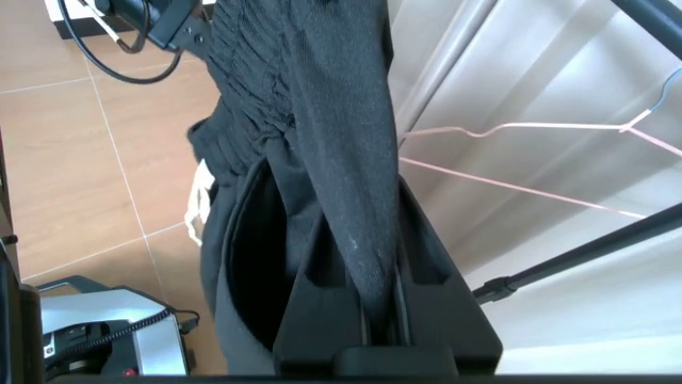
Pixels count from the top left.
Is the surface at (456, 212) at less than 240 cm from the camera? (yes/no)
Yes.

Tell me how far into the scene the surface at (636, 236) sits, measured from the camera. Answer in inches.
It's roughly 14.6 in from the lens.

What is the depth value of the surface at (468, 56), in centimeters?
75.9 cm.

